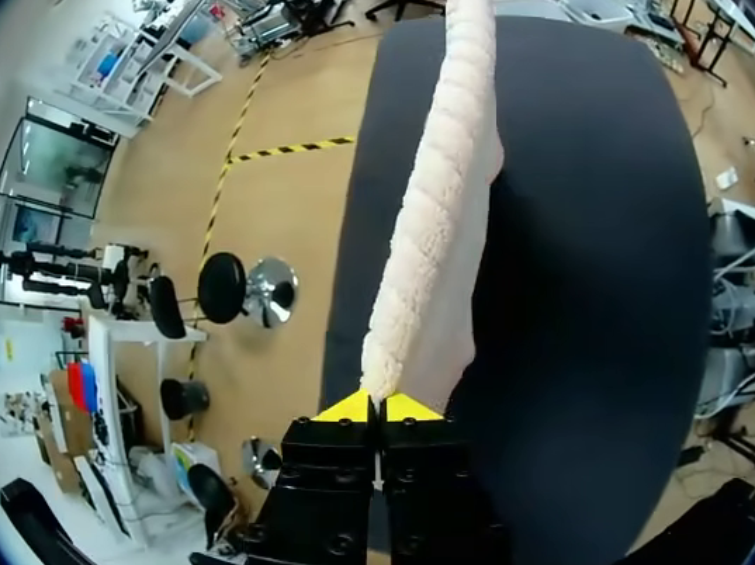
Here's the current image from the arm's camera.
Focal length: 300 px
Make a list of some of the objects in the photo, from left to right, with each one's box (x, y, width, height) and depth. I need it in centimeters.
1. black office chair: [149, 253, 149, 87], 143.9 cm
2. black trash can: [160, 379, 49, 41], 139.2 cm
3. black round stool: [197, 253, 50, 72], 114.4 cm

